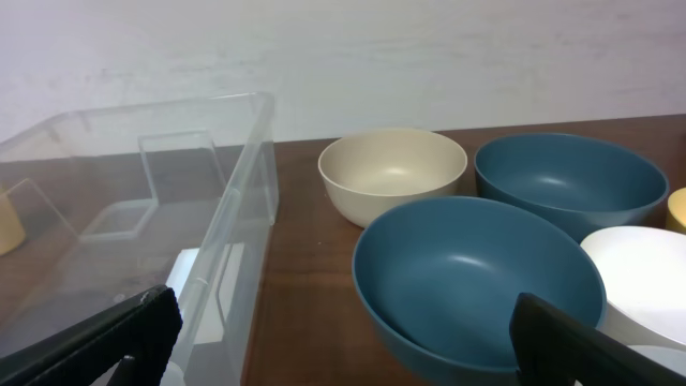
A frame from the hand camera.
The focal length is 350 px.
Against the white bowl near (x=387, y=166), is the container near (x=139, y=182) positioned right or left in this shot? Answer: left
Would a person carrying the yellow cup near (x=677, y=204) over to the white bowl near (x=387, y=166) have to move it toward the right or the left side of the photo? Answer: left
Which direction, right or left, gets the container near (x=139, y=182) over to the dark blue bowl near (x=575, y=178)? Answer: right
Camera-relative depth: does the yellow cup move closer or farther to get to the white bowl near (x=387, y=166)? Answer: farther
